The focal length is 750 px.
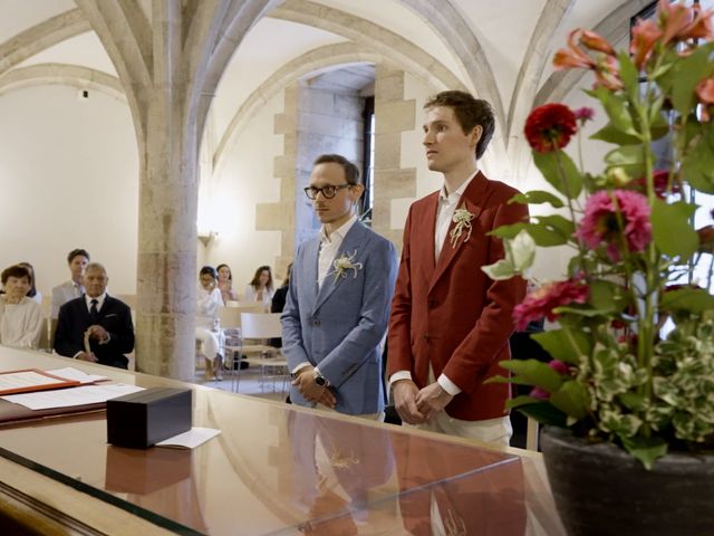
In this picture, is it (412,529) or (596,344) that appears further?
(412,529)

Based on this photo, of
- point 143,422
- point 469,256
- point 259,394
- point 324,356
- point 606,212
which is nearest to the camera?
point 606,212

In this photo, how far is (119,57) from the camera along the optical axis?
660cm

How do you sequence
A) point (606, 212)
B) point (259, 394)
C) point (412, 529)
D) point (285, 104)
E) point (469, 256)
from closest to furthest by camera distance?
point (606, 212) → point (412, 529) → point (469, 256) → point (259, 394) → point (285, 104)

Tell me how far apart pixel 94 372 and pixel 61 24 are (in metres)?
8.80

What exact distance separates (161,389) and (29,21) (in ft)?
32.0

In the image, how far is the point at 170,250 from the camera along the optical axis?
6473 millimetres

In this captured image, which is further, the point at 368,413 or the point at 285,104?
the point at 285,104

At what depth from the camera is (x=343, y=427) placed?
166 cm

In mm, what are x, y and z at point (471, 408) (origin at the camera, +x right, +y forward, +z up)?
(314, 2072, -385)

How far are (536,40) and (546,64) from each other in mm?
375

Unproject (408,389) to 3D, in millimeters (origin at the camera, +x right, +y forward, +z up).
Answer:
(144, 2088, -335)

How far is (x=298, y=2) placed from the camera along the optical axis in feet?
31.5

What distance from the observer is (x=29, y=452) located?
4.40 feet

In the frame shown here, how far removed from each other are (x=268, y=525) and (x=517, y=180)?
8.50m

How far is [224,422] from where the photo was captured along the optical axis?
167cm

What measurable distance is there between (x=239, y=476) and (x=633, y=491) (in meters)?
0.66

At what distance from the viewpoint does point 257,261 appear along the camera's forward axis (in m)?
12.4

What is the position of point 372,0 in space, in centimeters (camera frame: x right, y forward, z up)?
(18, 900, 319)

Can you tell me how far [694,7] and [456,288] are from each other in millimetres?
1296

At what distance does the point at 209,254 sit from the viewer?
13164mm

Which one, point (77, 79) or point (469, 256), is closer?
point (469, 256)

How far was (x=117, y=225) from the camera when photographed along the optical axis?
12.7 meters
